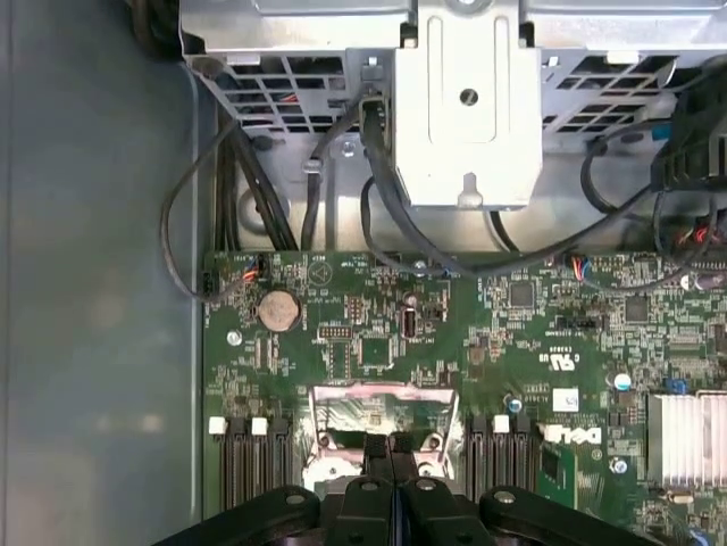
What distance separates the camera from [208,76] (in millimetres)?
168

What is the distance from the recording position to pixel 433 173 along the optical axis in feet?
0.485

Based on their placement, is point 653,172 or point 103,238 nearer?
point 103,238

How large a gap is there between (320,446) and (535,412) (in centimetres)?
10.9

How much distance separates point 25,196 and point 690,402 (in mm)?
278

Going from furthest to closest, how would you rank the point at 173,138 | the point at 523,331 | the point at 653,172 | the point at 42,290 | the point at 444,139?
the point at 523,331
the point at 173,138
the point at 653,172
the point at 444,139
the point at 42,290

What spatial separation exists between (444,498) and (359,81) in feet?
0.485

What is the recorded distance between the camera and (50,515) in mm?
122

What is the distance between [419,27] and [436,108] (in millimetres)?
28

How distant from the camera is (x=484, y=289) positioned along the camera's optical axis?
22.9 centimetres

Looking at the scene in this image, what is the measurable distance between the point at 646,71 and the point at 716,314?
13.4 cm

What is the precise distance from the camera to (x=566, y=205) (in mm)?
241

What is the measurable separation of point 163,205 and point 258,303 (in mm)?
67

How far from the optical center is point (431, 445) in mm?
221

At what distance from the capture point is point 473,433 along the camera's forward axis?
22.4cm

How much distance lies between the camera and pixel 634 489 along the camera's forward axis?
0.739 ft

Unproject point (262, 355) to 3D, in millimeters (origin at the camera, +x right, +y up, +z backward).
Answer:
(-50, -40, -231)

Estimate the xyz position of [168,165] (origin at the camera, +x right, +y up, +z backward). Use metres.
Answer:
(-0.084, 0.049, -0.197)

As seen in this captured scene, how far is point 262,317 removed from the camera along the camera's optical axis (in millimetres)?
225

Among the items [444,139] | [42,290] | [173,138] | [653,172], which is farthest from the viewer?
[173,138]

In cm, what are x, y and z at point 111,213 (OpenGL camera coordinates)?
(-8.5, 2.2, -15.3)

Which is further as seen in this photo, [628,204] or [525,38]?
[628,204]

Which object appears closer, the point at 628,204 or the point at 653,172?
the point at 653,172
